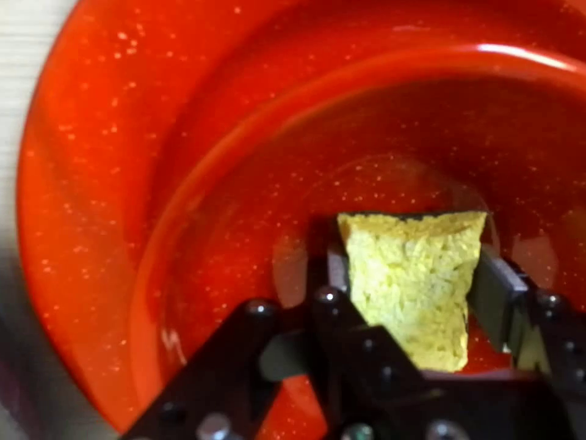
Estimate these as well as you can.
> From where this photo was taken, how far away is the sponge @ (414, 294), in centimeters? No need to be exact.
Approx. 15 cm
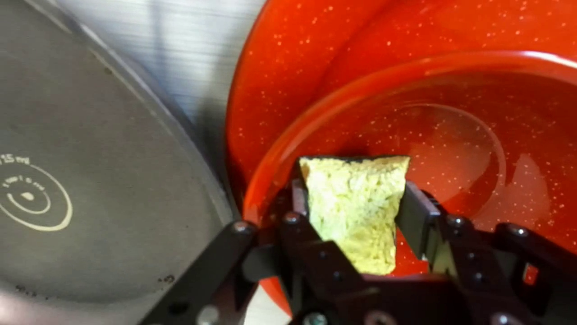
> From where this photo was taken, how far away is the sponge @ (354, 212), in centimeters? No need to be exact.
Approx. 16 cm
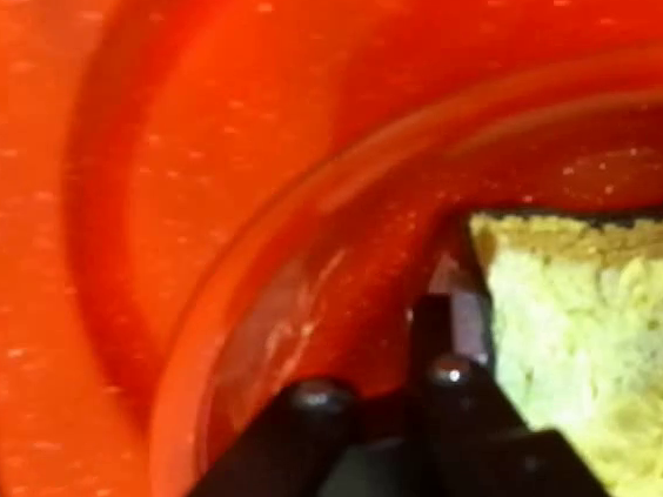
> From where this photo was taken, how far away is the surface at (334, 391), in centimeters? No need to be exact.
Approx. 12 cm
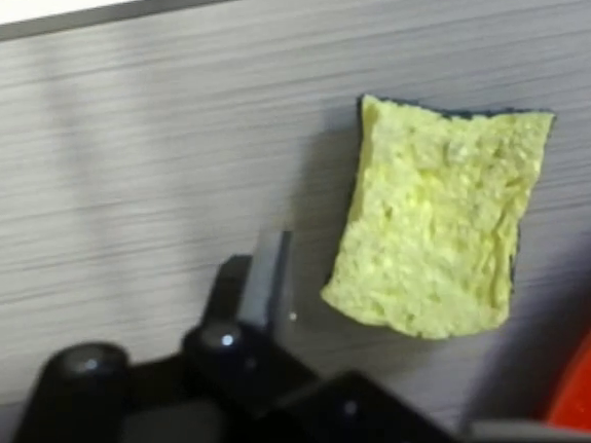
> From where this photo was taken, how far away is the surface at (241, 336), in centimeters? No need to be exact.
Approx. 12 cm
